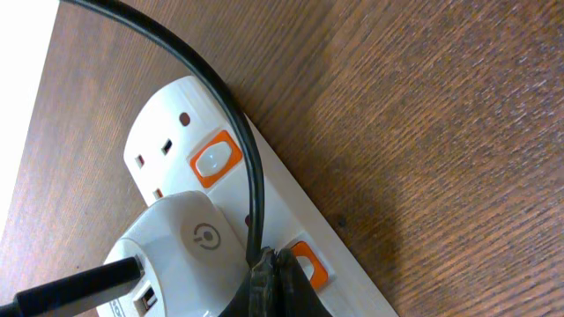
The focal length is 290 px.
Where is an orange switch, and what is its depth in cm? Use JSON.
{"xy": [300, 249], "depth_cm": 10.0}
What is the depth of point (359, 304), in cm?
9.3
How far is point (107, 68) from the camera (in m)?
0.21
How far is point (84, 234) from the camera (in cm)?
25.3
